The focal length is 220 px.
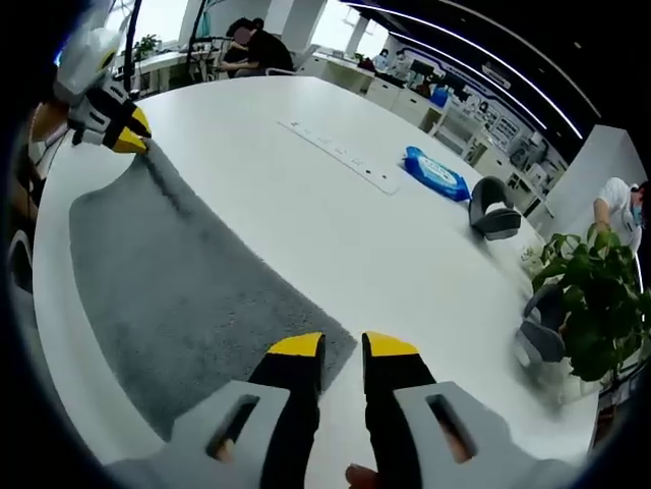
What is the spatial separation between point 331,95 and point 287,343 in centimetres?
84.3

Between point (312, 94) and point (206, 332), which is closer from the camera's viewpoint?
point (206, 332)

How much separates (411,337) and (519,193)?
4047mm

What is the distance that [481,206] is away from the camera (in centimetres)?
42.2

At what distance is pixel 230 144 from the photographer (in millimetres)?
305

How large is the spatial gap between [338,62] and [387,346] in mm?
3474

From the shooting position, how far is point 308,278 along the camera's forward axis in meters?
0.207

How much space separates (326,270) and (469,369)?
21.6cm

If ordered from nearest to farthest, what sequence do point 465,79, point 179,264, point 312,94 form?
point 179,264 < point 312,94 < point 465,79

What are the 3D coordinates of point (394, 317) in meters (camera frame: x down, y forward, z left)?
(0.082, 0.209, -0.060)

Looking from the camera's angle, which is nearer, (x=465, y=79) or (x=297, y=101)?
(x=297, y=101)

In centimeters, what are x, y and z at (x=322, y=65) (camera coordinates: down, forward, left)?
(-241.1, 229.2, 18.5)

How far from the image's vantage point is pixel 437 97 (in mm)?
2477

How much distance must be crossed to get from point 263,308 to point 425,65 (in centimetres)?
642.2

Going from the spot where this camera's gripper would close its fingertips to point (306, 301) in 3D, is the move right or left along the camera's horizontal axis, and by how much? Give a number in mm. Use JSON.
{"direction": "left", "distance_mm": 38}

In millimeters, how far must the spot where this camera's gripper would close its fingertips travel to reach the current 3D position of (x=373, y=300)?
92

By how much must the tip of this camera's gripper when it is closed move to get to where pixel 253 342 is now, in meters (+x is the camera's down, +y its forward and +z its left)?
(0.029, 0.022, 0.078)

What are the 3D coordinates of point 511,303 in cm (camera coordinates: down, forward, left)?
(12.1, 29.1, -32.7)

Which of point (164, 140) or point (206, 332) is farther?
point (164, 140)

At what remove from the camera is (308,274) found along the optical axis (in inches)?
8.27

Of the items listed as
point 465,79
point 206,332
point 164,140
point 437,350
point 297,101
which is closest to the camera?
point 206,332

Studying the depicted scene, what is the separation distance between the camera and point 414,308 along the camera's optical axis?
22.4cm

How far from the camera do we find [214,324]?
14.6 centimetres

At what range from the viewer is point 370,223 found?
0.944 ft

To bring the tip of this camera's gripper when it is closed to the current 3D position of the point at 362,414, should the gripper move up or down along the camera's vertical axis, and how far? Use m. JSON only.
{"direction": "down", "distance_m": 0.094}

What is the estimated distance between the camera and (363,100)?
797 millimetres

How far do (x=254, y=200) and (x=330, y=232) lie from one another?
0.101 meters
